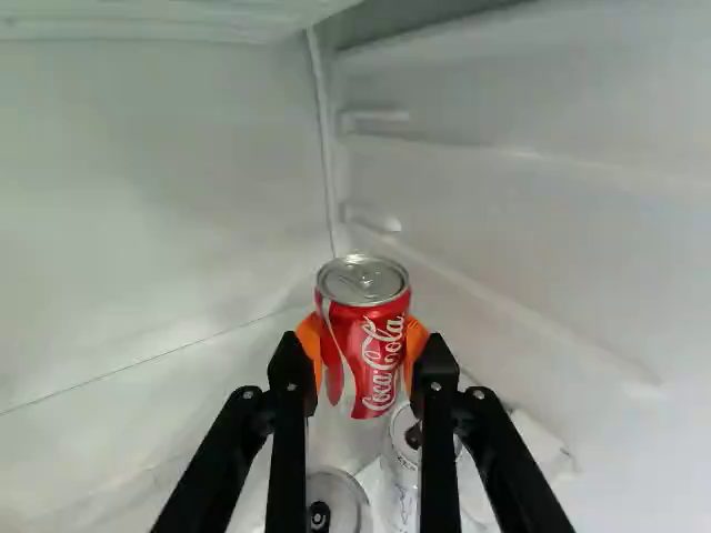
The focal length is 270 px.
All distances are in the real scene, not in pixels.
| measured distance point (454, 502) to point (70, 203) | 37.0 centimetres. |
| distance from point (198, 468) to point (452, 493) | 8.6 centimetres. |
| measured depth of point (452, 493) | 8.5 centimetres. |
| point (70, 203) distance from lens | 24.3 centimetres. |
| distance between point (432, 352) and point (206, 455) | 10.7 centimetres. |
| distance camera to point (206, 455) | 9.5 centimetres. |
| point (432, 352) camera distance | 14.2 centimetres. |
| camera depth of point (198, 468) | 9.1 centimetres. |
